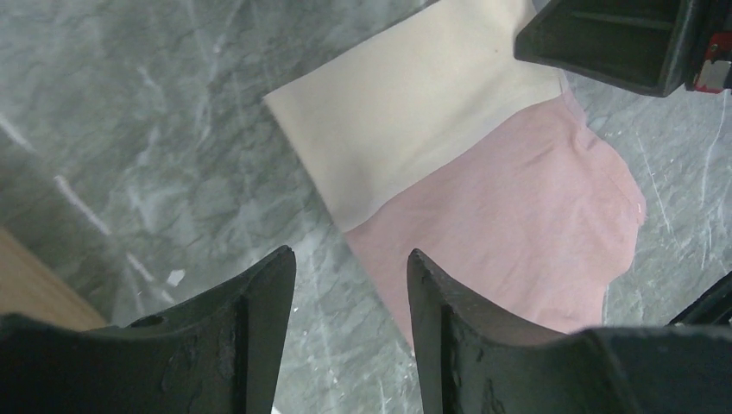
Along where the gripper points, the separation between its tips and the pink cloth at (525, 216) is 6 centimeters.
Relative to my fingers, the pink cloth is on my right.
